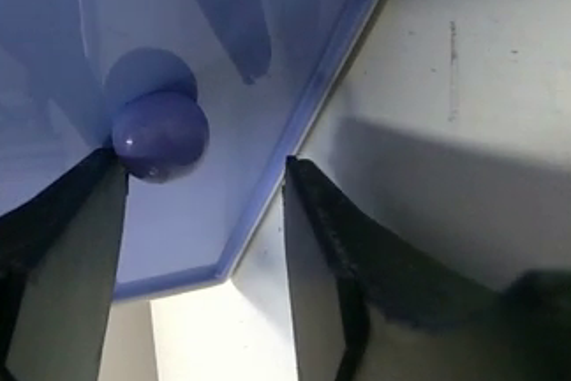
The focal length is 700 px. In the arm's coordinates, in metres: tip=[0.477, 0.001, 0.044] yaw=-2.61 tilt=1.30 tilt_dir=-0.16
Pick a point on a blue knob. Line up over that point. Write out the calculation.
Blue knob: at (161, 133)
Where the gripper would land: (200, 168)
Offset right in the picture ≈ 0.015 m, ignoring height (the point only appears left of the landing spot because of the viewpoint)
Offset up in the picture ≈ 0.013 m
Picture right, in the arm's axes = (cos(yaw), sin(yaw)) = (cos(-2.61), sin(-2.61)) = (-0.862, -0.507)
Picture up, in the arm's axes = (-sin(yaw), cos(yaw)) = (0.507, -0.862)
Move = offset right · picture right + offset up · picture up = 0.015 · (-0.862, -0.507) + 0.013 · (0.507, -0.862) = (-0.006, -0.019) m
Target = tip + move = (0.477, 0.001) + (-0.006, -0.019) = (0.471, -0.018) m
Length of the move = √((-0.006)² + (-0.019)²) = 0.01992 m
Already lined up (within 0.02 m)? 0.01992 < 0.02, so yes
